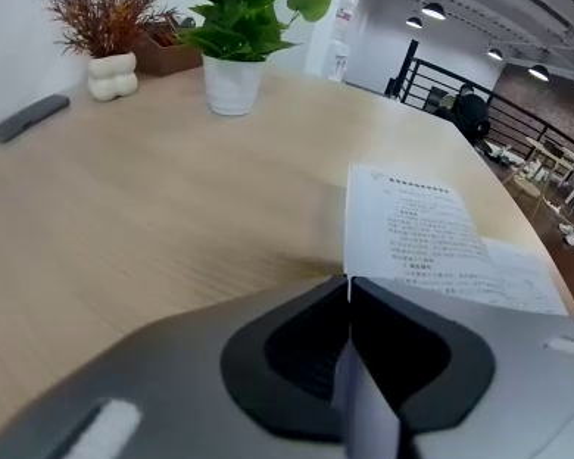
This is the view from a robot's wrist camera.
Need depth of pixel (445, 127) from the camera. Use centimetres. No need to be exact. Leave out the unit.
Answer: 56
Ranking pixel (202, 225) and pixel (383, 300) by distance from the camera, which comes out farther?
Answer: pixel (202, 225)
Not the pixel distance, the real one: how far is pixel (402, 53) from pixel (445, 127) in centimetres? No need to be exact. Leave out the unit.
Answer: 567
